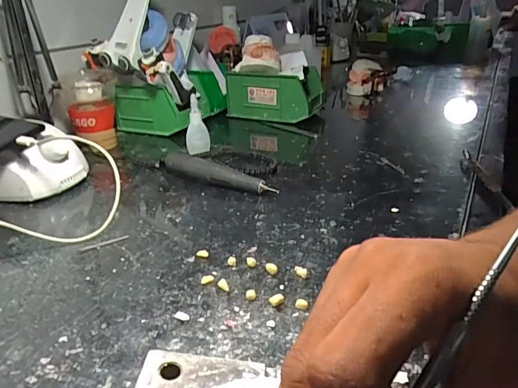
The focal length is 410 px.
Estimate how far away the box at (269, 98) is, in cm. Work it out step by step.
Opposite edges: (227, 100), (325, 94)
Physical size ≈ 18.8 cm
Apparent size = √((325 − 227)² + (100 − 94)²) = 98 px
Depth = focal length × physical size ÷ apparent size = 410 × 18.8 ÷ 98 = 78.7 cm
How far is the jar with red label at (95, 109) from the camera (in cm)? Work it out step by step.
Opposite edges: (104, 69), (105, 149)
Physical size ≈ 12.8 cm
Apparent size = √((105 − 104)² + (149 − 69)²) = 80 px
Depth = focal length × physical size ÷ apparent size = 410 × 12.8 ÷ 80 = 65.6 cm
